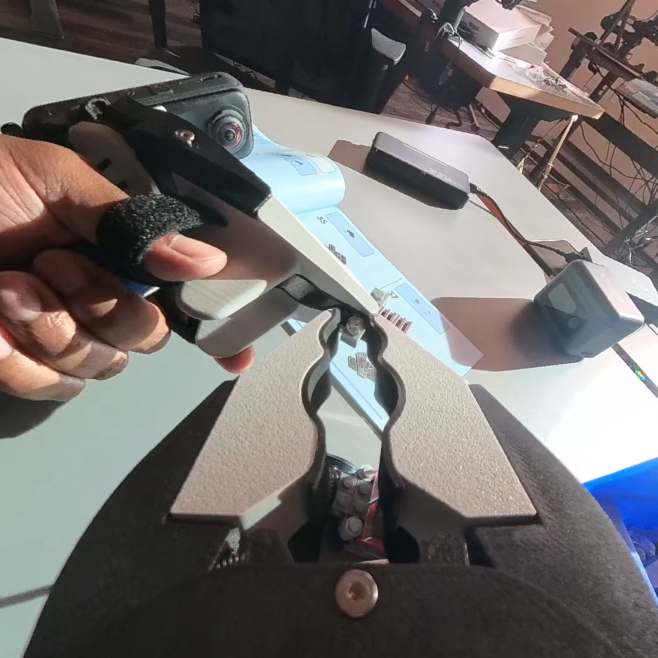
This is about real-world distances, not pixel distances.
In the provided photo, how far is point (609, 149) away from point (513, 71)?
7.499ft

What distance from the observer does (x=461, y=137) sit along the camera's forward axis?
1.961 feet

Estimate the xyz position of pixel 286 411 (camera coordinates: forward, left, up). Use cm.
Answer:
(8.6, 1.0, -2.0)

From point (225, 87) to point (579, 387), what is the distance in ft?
1.14

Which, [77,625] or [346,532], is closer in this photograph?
[77,625]

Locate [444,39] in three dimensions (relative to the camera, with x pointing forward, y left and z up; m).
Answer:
(1.026, -0.333, 0.811)

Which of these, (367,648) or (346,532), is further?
(346,532)

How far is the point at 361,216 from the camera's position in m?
0.35

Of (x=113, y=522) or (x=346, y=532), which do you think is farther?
(x=346, y=532)

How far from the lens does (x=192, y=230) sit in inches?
6.04

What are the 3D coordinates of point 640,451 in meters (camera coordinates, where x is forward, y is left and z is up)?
(0.271, -0.262, -0.103)

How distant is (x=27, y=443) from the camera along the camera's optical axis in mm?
162

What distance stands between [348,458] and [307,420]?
0.417 ft

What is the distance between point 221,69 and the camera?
3.695 feet

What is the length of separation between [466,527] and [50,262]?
0.16 meters

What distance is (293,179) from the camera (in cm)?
29.5

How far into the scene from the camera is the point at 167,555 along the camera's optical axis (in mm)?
58

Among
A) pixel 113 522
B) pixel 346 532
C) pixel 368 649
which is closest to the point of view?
pixel 368 649

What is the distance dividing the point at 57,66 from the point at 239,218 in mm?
334

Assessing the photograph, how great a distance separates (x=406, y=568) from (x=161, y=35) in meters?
1.39

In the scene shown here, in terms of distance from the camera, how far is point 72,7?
2.25m

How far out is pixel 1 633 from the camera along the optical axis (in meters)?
0.12

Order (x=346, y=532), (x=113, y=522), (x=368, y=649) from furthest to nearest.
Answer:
1. (x=346, y=532)
2. (x=113, y=522)
3. (x=368, y=649)
